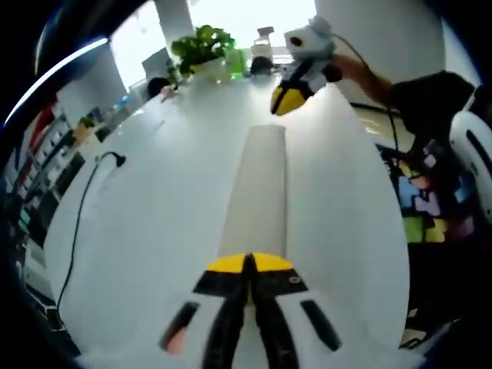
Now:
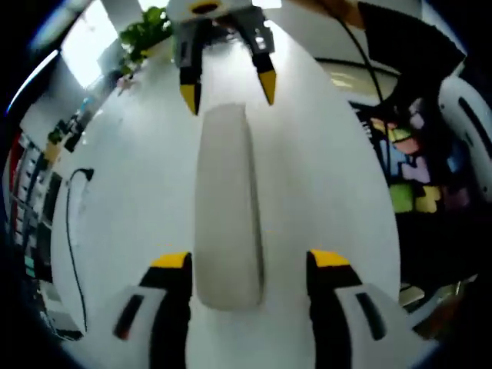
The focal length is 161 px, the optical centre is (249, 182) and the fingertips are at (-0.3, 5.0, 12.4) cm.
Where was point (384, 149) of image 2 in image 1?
[401, 184]
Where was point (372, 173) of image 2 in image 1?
[389, 209]
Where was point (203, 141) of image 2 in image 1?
[245, 152]
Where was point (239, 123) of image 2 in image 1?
[280, 142]
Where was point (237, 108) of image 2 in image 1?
[279, 129]
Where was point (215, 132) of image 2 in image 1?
[257, 146]
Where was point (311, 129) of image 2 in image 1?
[340, 160]
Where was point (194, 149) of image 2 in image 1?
[231, 161]
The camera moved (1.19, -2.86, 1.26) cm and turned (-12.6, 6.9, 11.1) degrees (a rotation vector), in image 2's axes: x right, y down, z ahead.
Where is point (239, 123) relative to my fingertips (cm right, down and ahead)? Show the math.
Match in image 1: (280, 142)
Lens distortion: too large to triangulate
Depth by eye ≈ 18.2 cm
Right of the camera ≈ -1.2 cm
Down from the camera ≈ -7.1 cm
From the fingertips = (right, down, depth) - fingertips = (-1.2, -7.1, 18.2) - (-0.3, 5.0, 12.4) = (-0.9, -12.1, 5.8) cm
Is that point where the fingertips would close? no
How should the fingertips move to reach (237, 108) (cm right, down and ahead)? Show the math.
Match in image 1: (279, 129)
Lens distortion: too large to triangulate
Depth by eye ≈ 19.5 cm
Right of the camera ≈ -1.6 cm
Down from the camera ≈ -9.8 cm
From the fingertips = (right, down, depth) - fingertips = (-1.6, -9.8, 19.5) - (-0.3, 5.0, 12.4) = (-1.3, -14.8, 7.1) cm
Is that point where the fingertips would close? no
